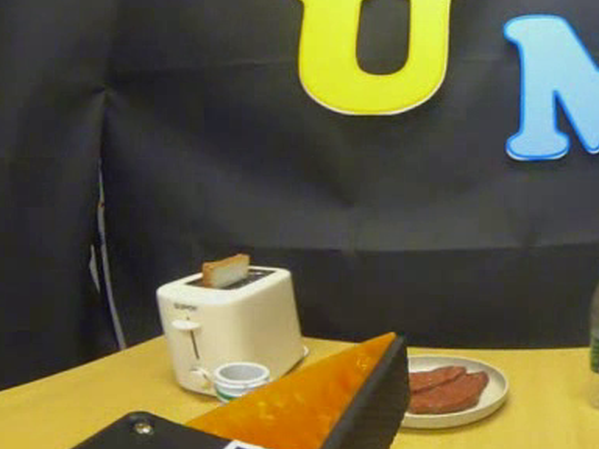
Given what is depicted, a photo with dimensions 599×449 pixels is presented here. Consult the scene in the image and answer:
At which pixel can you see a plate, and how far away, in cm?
[492, 399], 50.5 cm

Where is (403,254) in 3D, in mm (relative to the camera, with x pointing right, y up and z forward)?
(171, -58, 846)

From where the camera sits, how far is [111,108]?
40.88 inches

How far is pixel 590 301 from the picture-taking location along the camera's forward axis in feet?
2.463

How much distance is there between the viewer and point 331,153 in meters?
0.882

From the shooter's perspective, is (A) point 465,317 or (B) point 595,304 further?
(A) point 465,317

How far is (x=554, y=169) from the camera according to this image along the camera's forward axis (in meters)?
0.763

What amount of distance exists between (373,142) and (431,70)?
0.570ft

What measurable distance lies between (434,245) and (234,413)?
0.757m

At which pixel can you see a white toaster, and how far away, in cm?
(230, 320), 57.6 cm

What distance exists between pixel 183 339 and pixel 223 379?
3.38 inches

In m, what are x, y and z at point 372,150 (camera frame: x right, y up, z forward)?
(0.123, 0.144, 0.860)

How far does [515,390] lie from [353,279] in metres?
0.386

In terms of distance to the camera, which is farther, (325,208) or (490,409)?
(325,208)

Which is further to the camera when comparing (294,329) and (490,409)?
(294,329)

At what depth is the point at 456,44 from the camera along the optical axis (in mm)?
805

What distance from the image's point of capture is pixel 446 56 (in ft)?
2.658

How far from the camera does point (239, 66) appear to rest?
0.932m

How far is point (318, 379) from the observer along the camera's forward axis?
12.7 centimetres
